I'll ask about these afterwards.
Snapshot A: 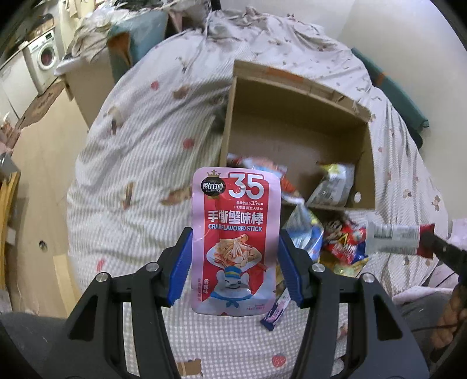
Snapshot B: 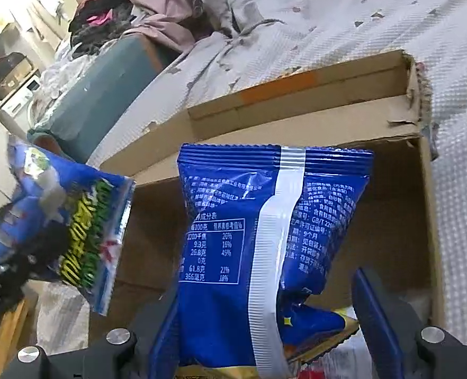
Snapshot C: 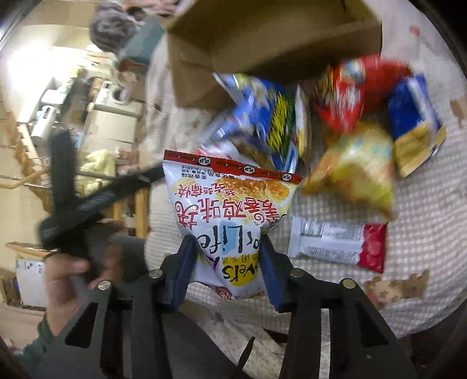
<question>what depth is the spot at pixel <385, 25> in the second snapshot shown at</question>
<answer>Close to 19.3 inches.</answer>
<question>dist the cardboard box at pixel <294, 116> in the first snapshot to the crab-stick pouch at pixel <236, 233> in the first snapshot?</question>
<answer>It comes to 11.7 inches.</answer>
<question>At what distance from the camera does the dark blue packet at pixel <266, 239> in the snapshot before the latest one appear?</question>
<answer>3.7 inches from the camera.</answer>
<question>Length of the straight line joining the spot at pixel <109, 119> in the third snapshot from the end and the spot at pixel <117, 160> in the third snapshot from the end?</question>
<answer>Straight line: 3.5 inches.</answer>
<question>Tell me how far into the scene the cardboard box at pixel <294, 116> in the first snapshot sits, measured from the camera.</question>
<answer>The depth is 12.7 inches.</answer>
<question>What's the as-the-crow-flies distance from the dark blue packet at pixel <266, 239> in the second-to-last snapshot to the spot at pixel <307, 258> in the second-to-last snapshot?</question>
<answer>About 0.5 inches, straight-line.</answer>
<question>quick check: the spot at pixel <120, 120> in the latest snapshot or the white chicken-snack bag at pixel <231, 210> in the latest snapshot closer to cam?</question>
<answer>The white chicken-snack bag at pixel <231, 210> in the latest snapshot is nearer the lens.</answer>
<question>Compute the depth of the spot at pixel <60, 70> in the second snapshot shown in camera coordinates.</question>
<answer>Estimated at 33.3 inches.</answer>
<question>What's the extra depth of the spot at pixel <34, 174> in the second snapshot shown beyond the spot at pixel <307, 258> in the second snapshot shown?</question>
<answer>Approximately 3.6 inches.</answer>
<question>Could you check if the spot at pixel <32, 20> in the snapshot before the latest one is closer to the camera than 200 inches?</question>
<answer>yes</answer>
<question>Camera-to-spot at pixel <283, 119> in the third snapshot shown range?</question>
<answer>It's 6.0 inches away.</answer>
